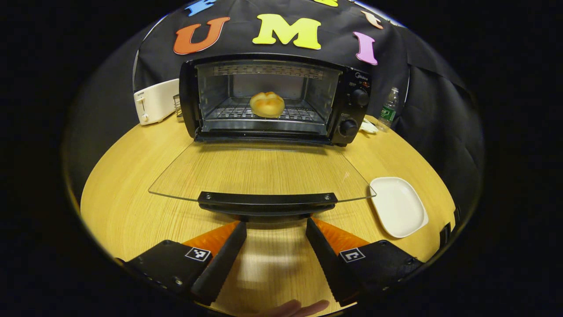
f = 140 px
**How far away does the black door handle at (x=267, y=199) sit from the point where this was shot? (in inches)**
Depth: 4.8 in.

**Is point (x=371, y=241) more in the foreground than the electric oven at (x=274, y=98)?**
Yes.

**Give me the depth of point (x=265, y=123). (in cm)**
Somewhere near 25.2 cm.

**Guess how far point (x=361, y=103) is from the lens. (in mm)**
190 mm or so.

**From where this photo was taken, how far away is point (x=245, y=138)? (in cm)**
Looks like 24.3 cm.

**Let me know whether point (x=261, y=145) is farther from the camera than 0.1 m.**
Yes.

